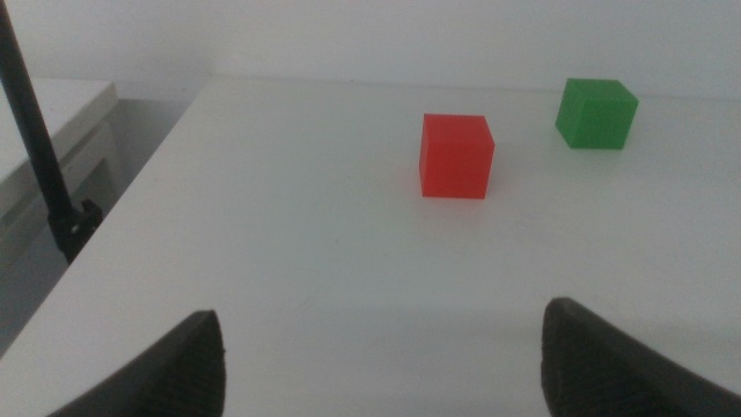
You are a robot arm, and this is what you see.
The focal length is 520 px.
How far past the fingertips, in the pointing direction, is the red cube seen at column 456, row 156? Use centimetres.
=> 29.0 cm
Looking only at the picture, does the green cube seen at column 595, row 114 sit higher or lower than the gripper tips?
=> higher
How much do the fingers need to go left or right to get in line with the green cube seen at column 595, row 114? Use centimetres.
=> right: 20.4 cm
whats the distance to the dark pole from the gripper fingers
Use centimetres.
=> 43.5 cm
